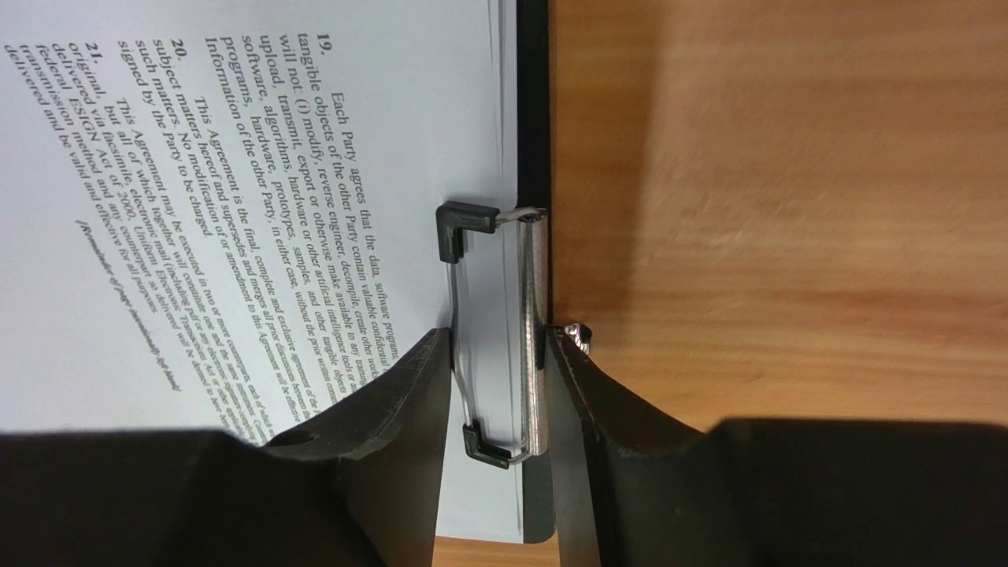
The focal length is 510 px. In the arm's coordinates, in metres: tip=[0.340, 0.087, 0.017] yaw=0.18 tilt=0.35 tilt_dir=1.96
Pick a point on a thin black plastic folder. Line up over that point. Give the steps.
Thin black plastic folder: at (535, 119)
Spot straight below the gripper: (496, 334)
Gap right in the picture: about 0.011 m
Gap up in the picture: about 0.064 m
Picture right, in the arm's axes = (cos(yaw), sin(yaw)) = (cos(0.18), sin(0.18)) = (0.984, 0.179)
Picture up, in the arm's axes = (-sin(yaw), cos(yaw)) = (-0.179, 0.984)
Move = gap right * picture right + gap up * picture up = 0.011 * (0.984, 0.179) + 0.064 * (-0.179, 0.984) = (-0.001, 0.065) m
Target = tip + move = (0.340, 0.087) + (-0.001, 0.065) = (0.339, 0.152) m
Length of the move = sqrt((-0.001)^2 + 0.065^2) = 0.065 m
Lined up to begin with (within 0.02 m)? 0.065 >= 0.02, so no
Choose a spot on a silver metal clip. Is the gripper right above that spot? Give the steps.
Silver metal clip: at (532, 331)
Spot straight below the gripper: (496, 334)
Gap right in the picture: about 0.011 m
Gap up in the picture: about 0.003 m
Picture right, in the arm's axes = (cos(yaw), sin(yaw)) = (cos(0.18), sin(0.18)) = (0.984, 0.179)
Picture up, in the arm's axes = (-sin(yaw), cos(yaw)) = (-0.179, 0.984)
Move = gap right * picture right + gap up * picture up = 0.011 * (0.984, 0.179) + 0.003 * (-0.179, 0.984) = (0.010, 0.005) m
Target = tip + move = (0.340, 0.087) + (0.010, 0.005) = (0.350, 0.092) m
Length of the move = sqrt(0.010^2 + 0.005^2) = 0.011 m
Lined up (within 0.02 m)? 0.011 < 0.02, so yes
